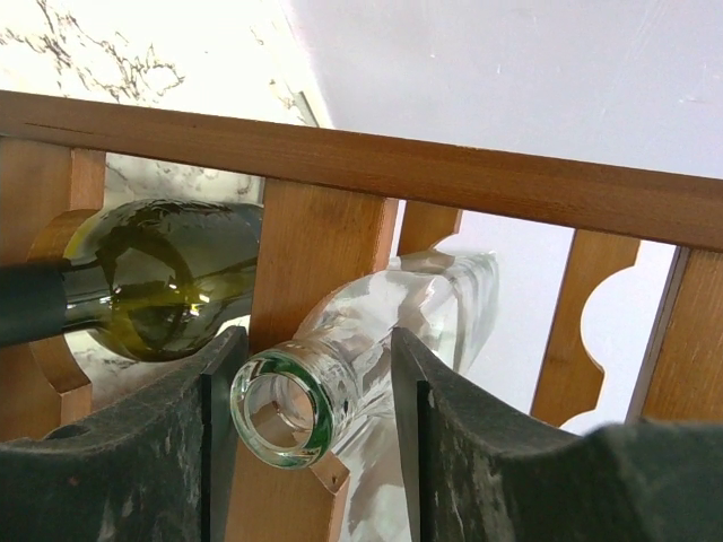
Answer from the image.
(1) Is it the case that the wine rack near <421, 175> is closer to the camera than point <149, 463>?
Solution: no
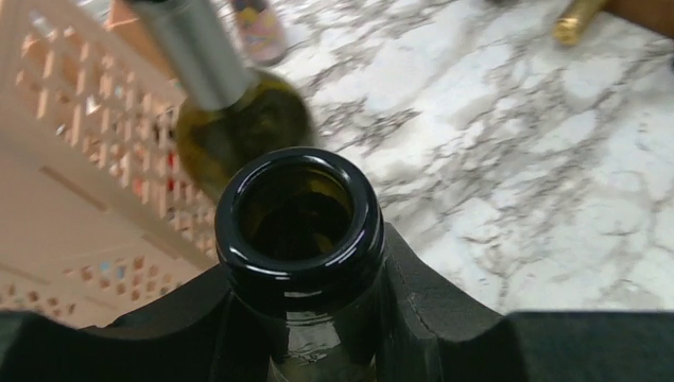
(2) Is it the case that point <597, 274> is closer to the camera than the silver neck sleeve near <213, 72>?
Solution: no
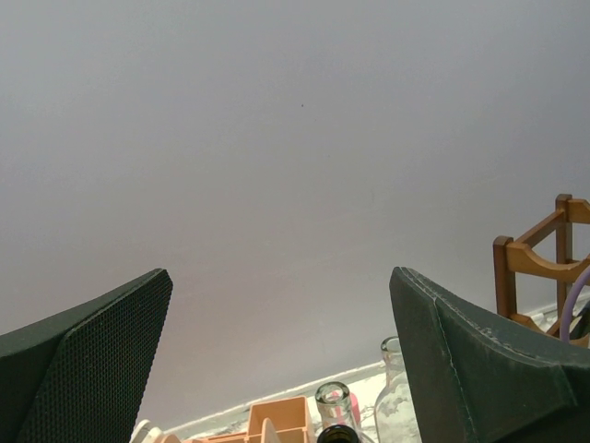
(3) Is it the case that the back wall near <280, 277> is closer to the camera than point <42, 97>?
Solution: no
